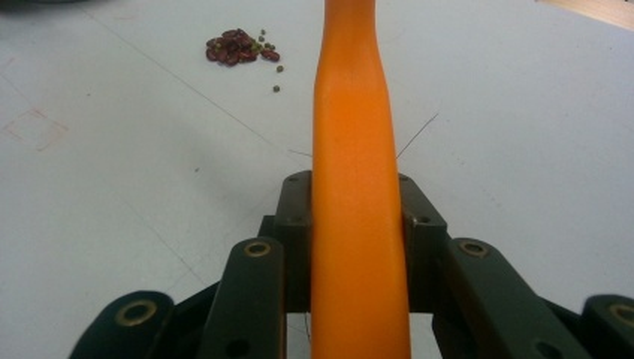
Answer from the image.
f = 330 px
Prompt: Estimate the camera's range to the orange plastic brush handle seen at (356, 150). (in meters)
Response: 0.089 m

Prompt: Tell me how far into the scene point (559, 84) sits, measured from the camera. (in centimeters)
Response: 25.6 cm

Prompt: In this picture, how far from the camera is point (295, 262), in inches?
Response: 3.1 in

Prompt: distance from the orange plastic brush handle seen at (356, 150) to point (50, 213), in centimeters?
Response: 21.0 cm

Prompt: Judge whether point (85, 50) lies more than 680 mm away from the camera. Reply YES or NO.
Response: NO

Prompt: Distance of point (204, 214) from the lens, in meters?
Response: 0.199 m

